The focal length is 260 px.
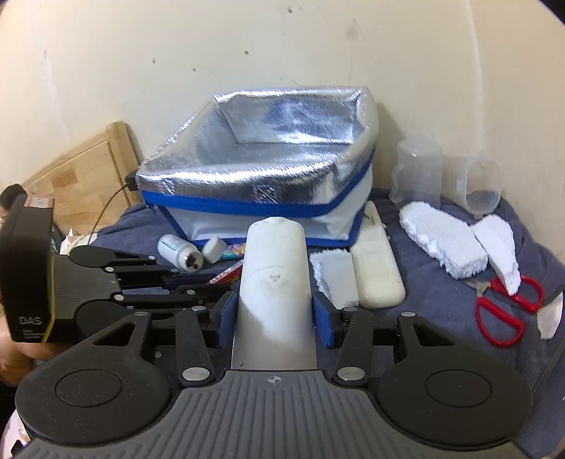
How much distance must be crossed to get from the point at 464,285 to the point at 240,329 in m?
0.231

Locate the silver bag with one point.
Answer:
[282,155]

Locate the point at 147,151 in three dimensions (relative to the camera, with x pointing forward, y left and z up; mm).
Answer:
(631, 339, 229)

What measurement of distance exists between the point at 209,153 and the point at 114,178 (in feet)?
1.229

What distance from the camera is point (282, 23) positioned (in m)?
0.362

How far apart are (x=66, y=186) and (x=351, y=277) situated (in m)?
1.020

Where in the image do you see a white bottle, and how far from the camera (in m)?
(275,268), 0.134 m

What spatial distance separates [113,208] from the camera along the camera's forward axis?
2.296 ft

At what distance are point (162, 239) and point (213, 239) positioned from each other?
0.085 meters

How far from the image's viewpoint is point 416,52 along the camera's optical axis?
0.319 metres

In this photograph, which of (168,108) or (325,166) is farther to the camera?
(168,108)

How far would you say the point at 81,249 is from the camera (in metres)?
0.180

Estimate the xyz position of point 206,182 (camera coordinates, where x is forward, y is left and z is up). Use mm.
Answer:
(280, 72, 60)

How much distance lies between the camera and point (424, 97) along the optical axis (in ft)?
1.188

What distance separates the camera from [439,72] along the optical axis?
0.323 m

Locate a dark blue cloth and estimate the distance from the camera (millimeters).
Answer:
(438,301), 210 millimeters

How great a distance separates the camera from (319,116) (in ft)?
1.365

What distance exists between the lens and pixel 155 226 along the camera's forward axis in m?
0.495
